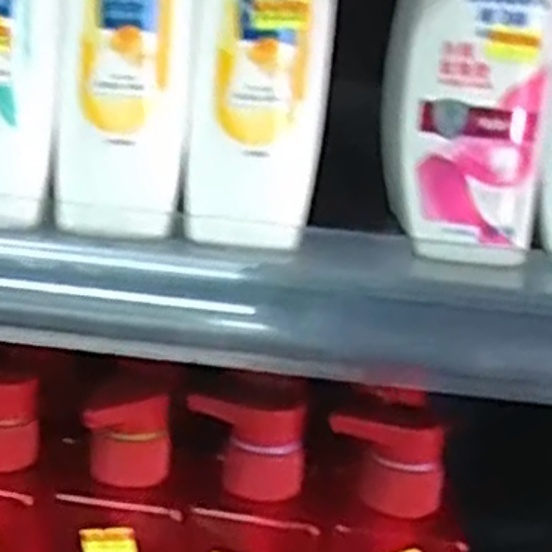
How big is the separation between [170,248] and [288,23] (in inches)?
4.09

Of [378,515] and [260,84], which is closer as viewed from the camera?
[260,84]

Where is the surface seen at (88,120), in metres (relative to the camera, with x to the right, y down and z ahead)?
(-0.077, -0.064, 0.402)

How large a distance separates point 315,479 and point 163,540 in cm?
7.5

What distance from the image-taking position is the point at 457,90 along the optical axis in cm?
40.8

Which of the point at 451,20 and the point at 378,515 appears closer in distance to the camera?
the point at 451,20

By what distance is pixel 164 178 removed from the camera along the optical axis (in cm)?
41.0

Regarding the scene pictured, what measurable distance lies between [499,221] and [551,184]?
0.027m

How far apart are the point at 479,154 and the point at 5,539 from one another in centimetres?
26.5

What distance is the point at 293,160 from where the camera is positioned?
409 millimetres

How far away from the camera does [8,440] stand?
0.443 metres

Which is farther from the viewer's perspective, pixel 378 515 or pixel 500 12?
pixel 378 515

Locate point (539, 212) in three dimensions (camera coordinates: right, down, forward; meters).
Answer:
(0.113, -0.027, 0.431)

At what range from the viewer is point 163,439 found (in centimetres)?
44.8

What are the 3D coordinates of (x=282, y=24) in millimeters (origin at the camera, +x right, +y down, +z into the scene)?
(3, -101, 396)

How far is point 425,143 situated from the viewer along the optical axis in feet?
1.371

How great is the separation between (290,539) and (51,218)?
172 millimetres

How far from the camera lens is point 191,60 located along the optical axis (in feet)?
1.325

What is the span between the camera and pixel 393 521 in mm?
444

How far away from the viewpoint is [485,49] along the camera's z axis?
0.403m

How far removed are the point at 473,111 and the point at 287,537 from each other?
19.8 centimetres
